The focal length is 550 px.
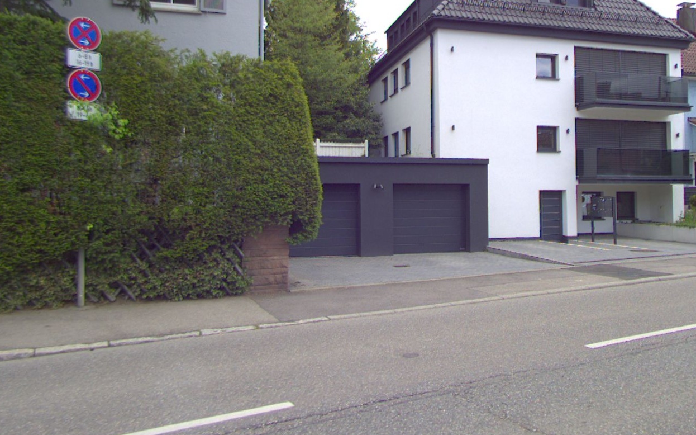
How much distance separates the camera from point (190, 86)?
793 cm

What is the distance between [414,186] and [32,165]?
11029 millimetres

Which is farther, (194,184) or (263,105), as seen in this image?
(263,105)

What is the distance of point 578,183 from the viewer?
70.5ft

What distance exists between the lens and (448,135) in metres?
18.9

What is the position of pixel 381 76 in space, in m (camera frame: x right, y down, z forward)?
(1.63, -6.50, 26.04)

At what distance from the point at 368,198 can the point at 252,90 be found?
7.58 meters

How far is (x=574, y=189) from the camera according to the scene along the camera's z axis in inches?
846

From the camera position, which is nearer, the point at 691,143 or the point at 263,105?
the point at 263,105

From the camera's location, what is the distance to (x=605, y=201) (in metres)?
18.0

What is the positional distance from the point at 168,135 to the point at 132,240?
151cm

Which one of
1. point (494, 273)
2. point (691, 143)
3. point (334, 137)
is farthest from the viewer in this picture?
point (691, 143)

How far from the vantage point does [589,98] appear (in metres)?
19.0

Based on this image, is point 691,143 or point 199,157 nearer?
point 199,157

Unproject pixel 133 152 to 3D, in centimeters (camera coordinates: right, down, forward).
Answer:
(-288, -85, 760)

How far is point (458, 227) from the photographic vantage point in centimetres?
1673

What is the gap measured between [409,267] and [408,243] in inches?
174

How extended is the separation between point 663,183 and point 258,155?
62.2 feet

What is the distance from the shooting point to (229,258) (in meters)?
8.46

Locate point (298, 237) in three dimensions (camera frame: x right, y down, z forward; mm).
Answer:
(-811, 318, 9162)

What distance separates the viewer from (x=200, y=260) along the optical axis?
26.6ft

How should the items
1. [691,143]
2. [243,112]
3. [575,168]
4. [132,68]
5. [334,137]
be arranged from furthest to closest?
[691,143] > [334,137] > [575,168] > [243,112] > [132,68]

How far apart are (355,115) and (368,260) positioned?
31.5 ft
